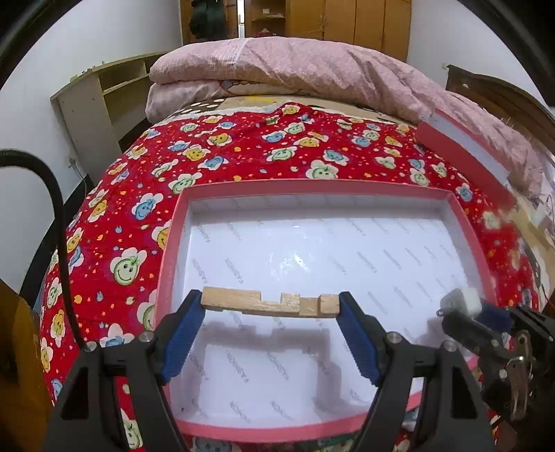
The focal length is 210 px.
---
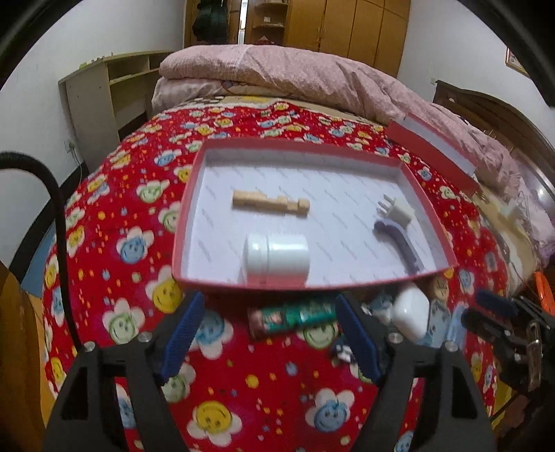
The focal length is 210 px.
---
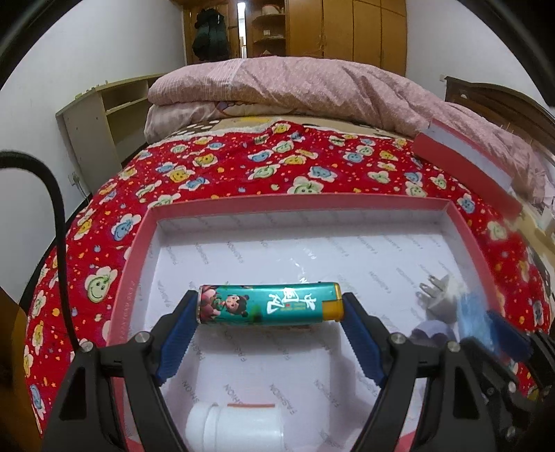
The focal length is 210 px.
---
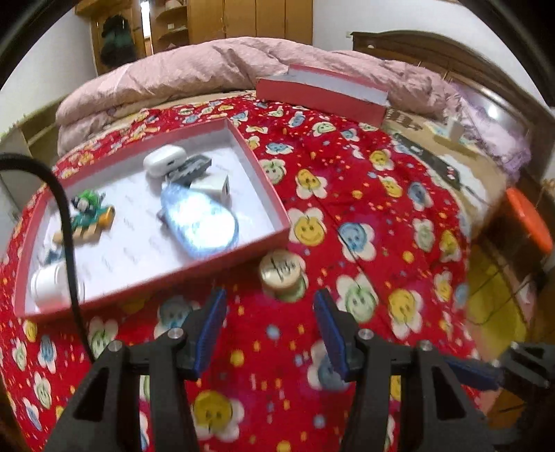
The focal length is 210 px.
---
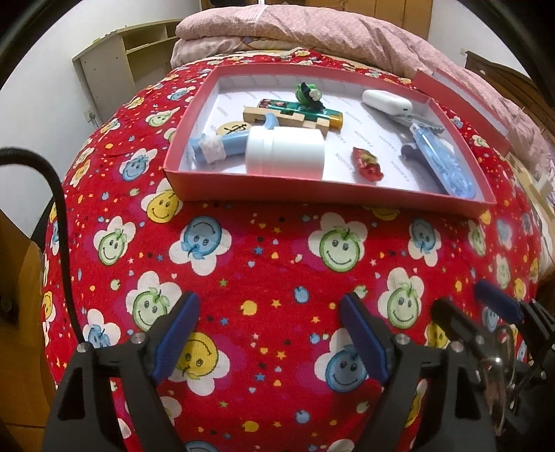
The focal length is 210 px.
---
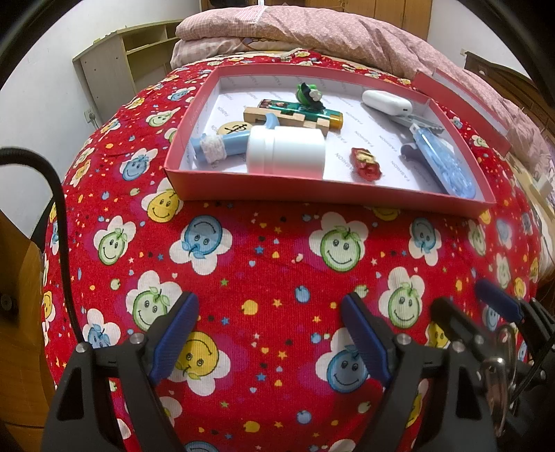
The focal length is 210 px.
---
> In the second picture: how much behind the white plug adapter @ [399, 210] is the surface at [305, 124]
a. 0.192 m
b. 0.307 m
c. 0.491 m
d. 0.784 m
a. 0.192 m
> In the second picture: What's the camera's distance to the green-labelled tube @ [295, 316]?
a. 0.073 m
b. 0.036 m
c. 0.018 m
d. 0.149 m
d. 0.149 m
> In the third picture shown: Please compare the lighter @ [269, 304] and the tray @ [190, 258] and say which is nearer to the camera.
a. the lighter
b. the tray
a. the lighter
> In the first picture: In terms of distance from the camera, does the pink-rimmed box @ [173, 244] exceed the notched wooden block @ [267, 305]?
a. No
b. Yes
b. Yes
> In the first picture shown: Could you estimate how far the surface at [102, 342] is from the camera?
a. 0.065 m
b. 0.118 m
b. 0.118 m
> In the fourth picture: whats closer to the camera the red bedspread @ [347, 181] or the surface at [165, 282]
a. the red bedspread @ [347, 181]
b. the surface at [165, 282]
b. the surface at [165, 282]
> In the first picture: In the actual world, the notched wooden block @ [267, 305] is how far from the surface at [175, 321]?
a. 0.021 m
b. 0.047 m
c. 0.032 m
b. 0.047 m
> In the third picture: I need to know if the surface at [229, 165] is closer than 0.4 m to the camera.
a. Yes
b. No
a. Yes
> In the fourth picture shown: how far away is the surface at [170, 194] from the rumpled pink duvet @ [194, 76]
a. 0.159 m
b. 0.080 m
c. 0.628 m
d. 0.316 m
c. 0.628 m
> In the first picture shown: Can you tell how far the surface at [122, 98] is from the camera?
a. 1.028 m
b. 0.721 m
a. 1.028 m
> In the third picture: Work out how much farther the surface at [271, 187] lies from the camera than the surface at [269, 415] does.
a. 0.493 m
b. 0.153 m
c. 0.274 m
b. 0.153 m
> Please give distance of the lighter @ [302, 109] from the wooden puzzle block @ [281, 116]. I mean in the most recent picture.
0.023 m
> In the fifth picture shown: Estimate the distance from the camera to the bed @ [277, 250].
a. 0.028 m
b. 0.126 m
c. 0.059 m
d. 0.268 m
b. 0.126 m
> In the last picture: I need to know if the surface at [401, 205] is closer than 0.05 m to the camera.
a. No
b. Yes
a. No
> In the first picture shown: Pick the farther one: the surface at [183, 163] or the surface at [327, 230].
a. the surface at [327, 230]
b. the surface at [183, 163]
b. the surface at [183, 163]
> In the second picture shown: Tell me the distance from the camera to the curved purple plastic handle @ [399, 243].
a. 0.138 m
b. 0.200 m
b. 0.200 m
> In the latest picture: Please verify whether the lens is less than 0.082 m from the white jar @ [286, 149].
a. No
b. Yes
a. No
